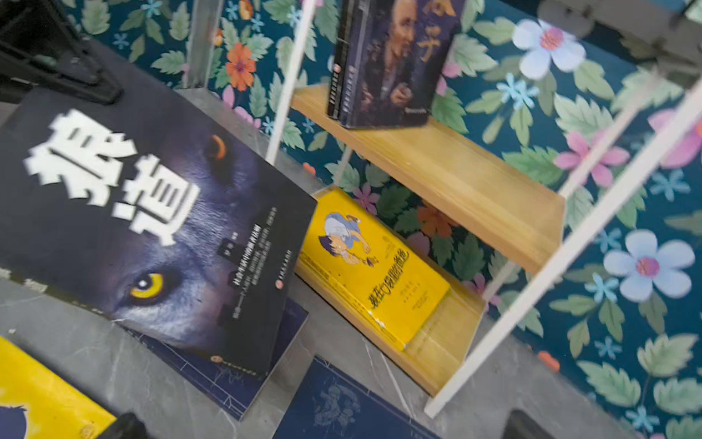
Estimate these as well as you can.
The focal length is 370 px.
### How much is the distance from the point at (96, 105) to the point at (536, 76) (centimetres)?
51.4 cm.

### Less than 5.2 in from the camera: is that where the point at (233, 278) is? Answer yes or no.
No.

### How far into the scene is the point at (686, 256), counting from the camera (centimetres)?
49.4 cm.

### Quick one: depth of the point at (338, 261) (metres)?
0.471 m.

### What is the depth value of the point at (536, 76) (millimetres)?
520 mm.

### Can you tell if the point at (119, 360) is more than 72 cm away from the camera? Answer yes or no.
No.

